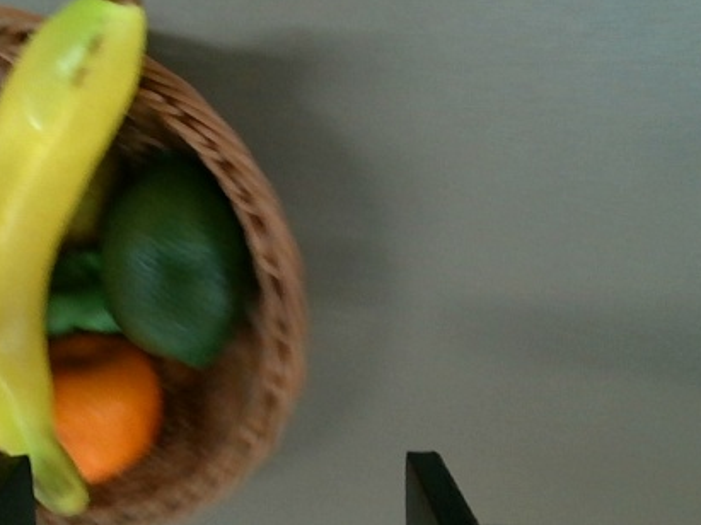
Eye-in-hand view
The sideways correction needed to align the end effector with the banana near (72, 84) is 5.1 centimeters left.
In this camera frame, the fingers aim at the banana near (72, 84) once they move up.
Along the tool axis, the banana near (72, 84) sits beyond the tool tip by 6.4 centimeters.
